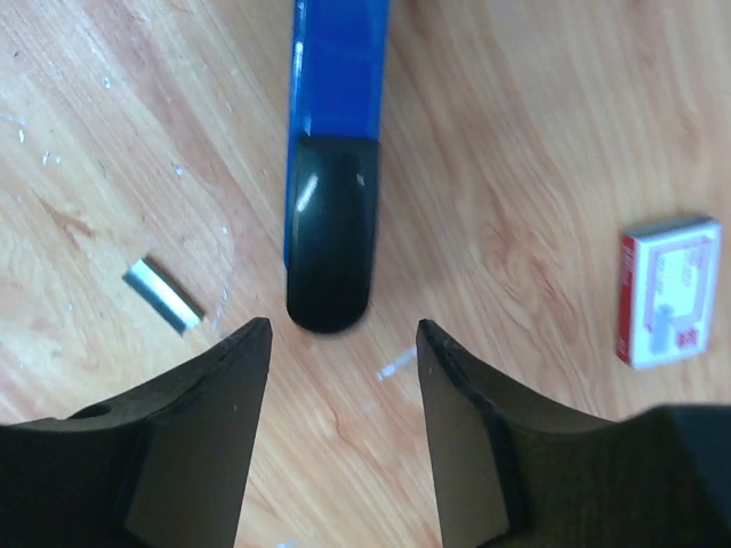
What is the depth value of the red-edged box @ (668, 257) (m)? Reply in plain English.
The red-edged box @ (668, 257) appears at a camera distance of 0.20 m.
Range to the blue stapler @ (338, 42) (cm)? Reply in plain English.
From the lens, the blue stapler @ (338, 42) is about 13 cm away.
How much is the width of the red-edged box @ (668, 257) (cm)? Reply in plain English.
In reality, the red-edged box @ (668, 257) is 4 cm wide.
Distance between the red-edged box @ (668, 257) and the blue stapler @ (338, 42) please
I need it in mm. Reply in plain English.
The distance of the red-edged box @ (668, 257) from the blue stapler @ (338, 42) is about 170 mm.
